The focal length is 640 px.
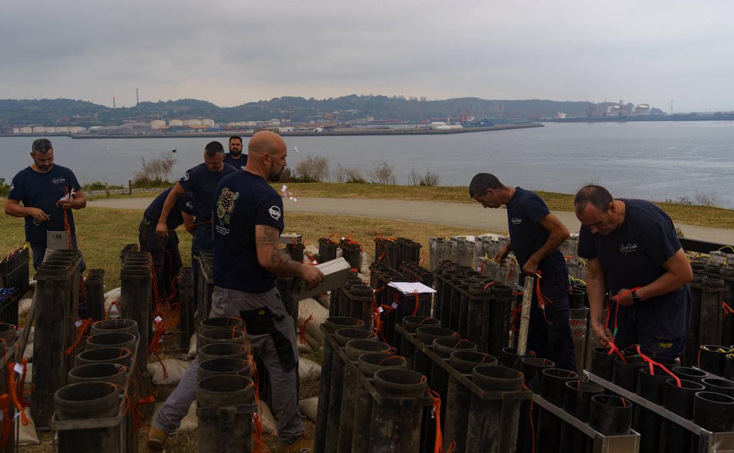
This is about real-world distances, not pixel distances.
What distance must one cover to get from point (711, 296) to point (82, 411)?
19.7ft

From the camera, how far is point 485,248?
34.3ft

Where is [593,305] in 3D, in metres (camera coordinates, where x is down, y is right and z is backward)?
(0.66, 1.89, -5.39)

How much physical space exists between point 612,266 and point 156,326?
480cm

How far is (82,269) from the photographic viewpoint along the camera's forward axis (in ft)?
23.0

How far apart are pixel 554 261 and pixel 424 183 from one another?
81.1ft

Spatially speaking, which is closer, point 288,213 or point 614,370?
point 614,370

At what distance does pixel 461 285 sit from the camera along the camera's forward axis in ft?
20.1

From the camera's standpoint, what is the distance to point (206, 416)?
322 centimetres

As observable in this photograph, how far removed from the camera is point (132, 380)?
3.76 metres

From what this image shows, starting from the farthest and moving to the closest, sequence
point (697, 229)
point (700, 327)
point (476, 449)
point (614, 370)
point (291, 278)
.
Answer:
point (697, 229), point (700, 327), point (291, 278), point (614, 370), point (476, 449)

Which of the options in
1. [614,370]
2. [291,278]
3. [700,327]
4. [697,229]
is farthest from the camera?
[697,229]

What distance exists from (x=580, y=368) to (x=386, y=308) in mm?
1984

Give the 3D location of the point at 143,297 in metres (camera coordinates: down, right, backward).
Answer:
(0.67, -2.13, -6.08)

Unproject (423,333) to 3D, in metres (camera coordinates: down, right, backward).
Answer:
(0.76, 0.40, -4.57)

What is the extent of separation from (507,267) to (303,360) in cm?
328

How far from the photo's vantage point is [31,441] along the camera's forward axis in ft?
15.2

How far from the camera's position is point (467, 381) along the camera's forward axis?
3574 millimetres

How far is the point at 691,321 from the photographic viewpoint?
6784 millimetres

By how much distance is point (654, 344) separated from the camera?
5012mm

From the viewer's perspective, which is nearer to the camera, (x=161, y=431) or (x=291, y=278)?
(x=161, y=431)

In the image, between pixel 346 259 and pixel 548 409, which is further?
pixel 346 259

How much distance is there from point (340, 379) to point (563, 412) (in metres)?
1.38
